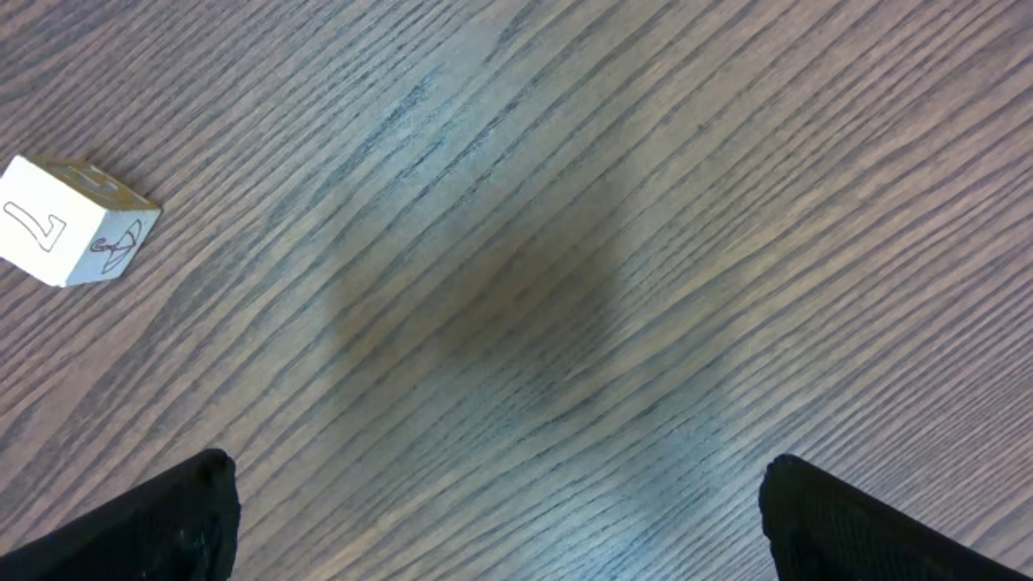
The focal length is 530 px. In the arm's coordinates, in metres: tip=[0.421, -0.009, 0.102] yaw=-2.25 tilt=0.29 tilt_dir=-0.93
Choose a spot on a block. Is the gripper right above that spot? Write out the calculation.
Block: pixel (76, 220)
Going straight down, the gripper lands at: (491, 338)
Gap right in the image ≈ -0.129 m
Gap up in the image ≈ 0.045 m
Image right, in the arm's axes = (cos(yaw), sin(yaw)) = (cos(-2.25), sin(-2.25)) = (-0.628, -0.778)
Image up, in the arm's axes = (-sin(yaw), cos(yaw)) = (0.778, -0.628)
Move = gap right × image right + gap up × image up = -0.129 × (-0.628, -0.778) + 0.045 × (0.778, -0.628) = (0.116, 0.072) m
Goal = tip + move = (0.421, -0.009) + (0.116, 0.072) = (0.537, 0.063) m
Length of the move = √(0.116² + 0.072²) = 0.137 m
Lined up (within 0.02 m)? 0.137 ≥ 0.02, so no
